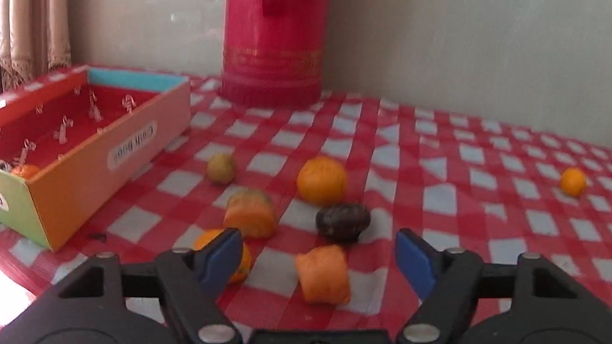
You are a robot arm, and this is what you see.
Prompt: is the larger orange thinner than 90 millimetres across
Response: Yes.

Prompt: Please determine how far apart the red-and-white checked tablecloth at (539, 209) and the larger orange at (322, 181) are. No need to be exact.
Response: Around 219 millimetres.

